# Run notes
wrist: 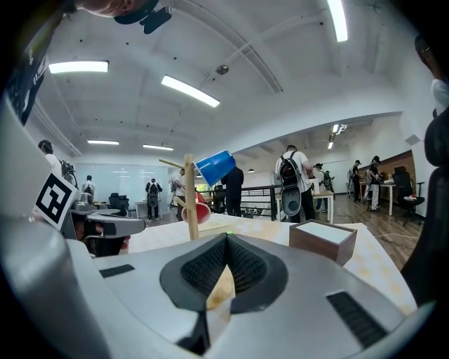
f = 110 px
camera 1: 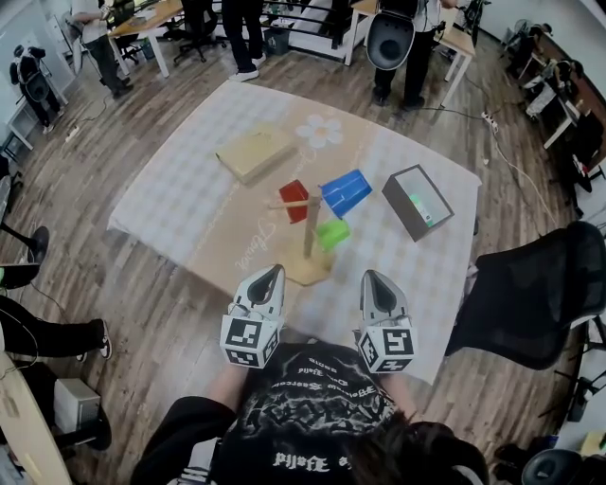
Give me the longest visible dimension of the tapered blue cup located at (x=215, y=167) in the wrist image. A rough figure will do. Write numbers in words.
eight centimetres
